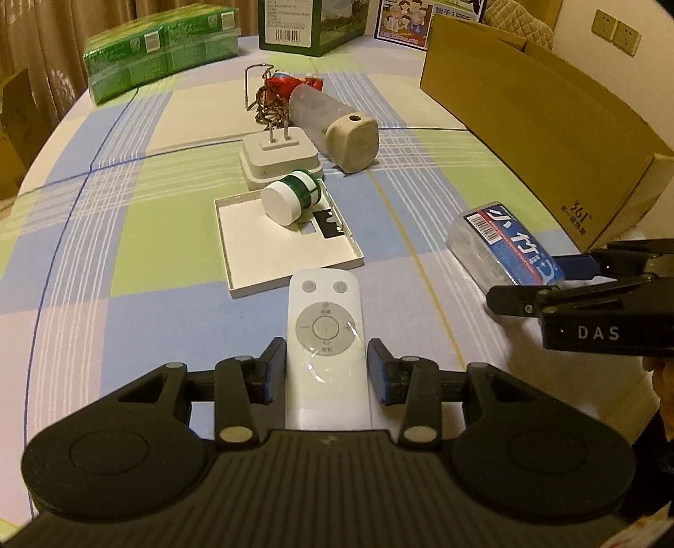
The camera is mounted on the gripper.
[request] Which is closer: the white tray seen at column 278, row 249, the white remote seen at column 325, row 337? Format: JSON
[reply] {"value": "white remote"}
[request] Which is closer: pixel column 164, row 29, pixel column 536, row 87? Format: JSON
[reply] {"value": "pixel column 536, row 87"}
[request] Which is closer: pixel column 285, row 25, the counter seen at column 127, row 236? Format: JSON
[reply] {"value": "counter seen at column 127, row 236"}
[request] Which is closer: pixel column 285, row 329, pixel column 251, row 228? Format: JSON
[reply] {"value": "pixel column 285, row 329"}
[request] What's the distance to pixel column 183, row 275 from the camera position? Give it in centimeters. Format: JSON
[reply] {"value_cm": 19.5}
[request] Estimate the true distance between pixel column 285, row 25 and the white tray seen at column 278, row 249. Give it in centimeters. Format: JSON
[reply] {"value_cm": 46.1}
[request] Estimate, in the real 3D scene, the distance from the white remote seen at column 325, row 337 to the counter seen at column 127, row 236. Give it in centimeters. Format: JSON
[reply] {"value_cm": 17.9}
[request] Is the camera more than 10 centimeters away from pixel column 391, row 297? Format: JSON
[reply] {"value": true}
